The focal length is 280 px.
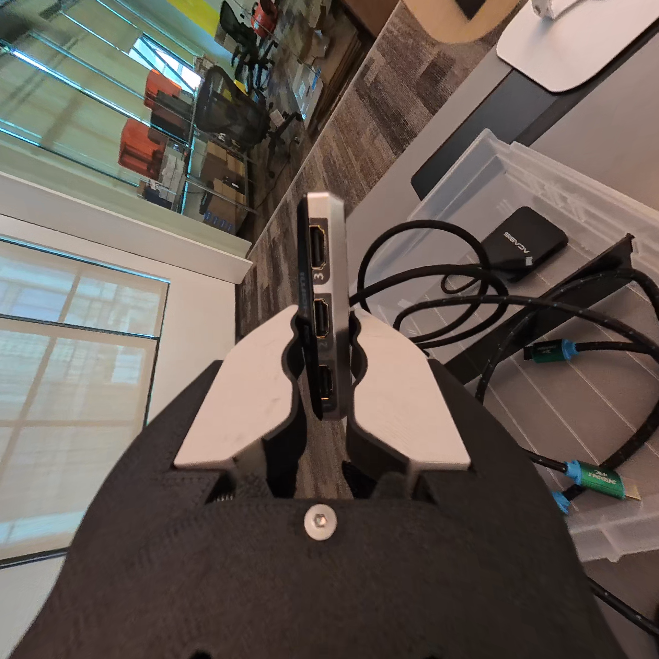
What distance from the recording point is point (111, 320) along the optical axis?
2473 millimetres

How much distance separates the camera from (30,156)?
7.607ft

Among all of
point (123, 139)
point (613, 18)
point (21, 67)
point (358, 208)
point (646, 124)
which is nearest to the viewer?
point (646, 124)

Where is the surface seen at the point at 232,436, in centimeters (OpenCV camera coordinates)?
(-2.4, 2.7, 6.9)

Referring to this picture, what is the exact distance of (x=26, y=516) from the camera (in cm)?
163.8

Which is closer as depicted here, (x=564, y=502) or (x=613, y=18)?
(x=564, y=502)

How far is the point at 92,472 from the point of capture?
1897 mm

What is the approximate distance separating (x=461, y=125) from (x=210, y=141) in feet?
13.420

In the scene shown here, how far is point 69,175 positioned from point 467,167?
3.525 m

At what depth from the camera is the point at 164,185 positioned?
9.385 feet

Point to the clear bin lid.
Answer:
(534, 410)

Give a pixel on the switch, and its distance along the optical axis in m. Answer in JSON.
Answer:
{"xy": [326, 285], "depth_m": 0.109}

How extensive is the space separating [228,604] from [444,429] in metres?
0.056

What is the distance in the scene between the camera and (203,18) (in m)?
4.546

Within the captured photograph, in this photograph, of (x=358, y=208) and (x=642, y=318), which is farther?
(x=358, y=208)

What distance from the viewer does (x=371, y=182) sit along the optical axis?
5.661ft

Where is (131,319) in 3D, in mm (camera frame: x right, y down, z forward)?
(-1848, -94, 2578)

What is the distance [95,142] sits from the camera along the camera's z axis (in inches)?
133.68

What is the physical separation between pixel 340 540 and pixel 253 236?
3.698 m
